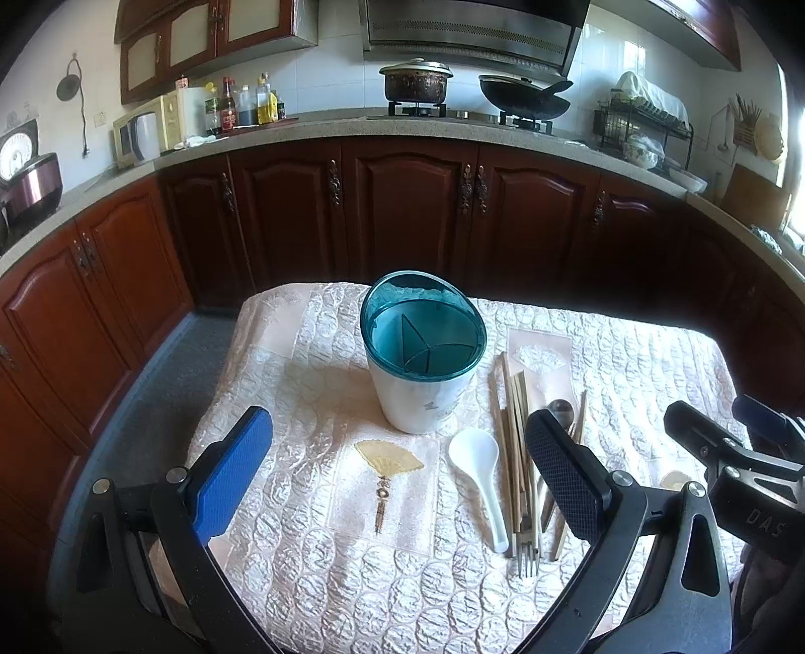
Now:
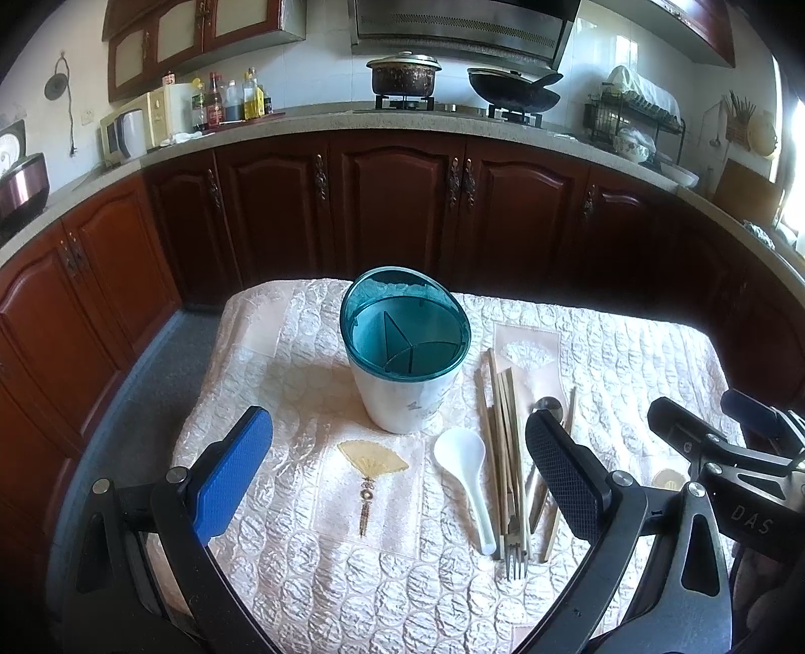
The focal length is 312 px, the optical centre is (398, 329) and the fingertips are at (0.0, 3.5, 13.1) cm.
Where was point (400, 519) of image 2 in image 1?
[415, 517]
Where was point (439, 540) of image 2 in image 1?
[453, 537]
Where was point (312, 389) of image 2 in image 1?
[329, 390]
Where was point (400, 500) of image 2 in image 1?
[415, 498]
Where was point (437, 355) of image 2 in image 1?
[454, 357]
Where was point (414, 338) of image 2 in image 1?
[431, 340]
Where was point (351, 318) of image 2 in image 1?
[370, 320]
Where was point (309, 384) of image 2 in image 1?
[326, 384]
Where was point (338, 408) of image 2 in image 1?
[355, 409]
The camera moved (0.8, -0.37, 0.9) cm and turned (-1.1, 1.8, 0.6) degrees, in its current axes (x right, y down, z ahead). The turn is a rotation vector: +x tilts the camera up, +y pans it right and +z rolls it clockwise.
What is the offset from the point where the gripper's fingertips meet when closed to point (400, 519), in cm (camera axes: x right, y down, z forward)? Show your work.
Match in image 1: (415, 517)
Lens distortion: too large to triangulate
Estimated depth ≈ 25.6 cm
Right of the camera ≈ 0.2 cm
Down from the camera ≈ 18.0 cm
From the fingertips = (right, down, depth) − fingertips = (0.2, 18.0, 25.6) − (0.0, 3.5, 13.1) = (0.2, 14.5, 12.5) cm
Between the fingers? no
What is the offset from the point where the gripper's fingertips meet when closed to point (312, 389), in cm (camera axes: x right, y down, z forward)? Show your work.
Match in image 1: (329, 390)
Lens distortion: small
Corrected for the turn = (329, 390) rotated by (1.1, -1.8, -0.6) degrees = (320, 385)
Shift in x = 320 − 312 = 8 px, too small to triangulate
Estimated depth ≈ 36.2 cm
Right of the camera ≈ -10.4 cm
Down from the camera ≈ 7.3 cm
From the fingertips = (right, down, depth) − fingertips = (-10.4, 7.3, 36.2) − (0.0, 3.5, 13.1) = (-10.4, 3.8, 23.1) cm
Between the fingers? no
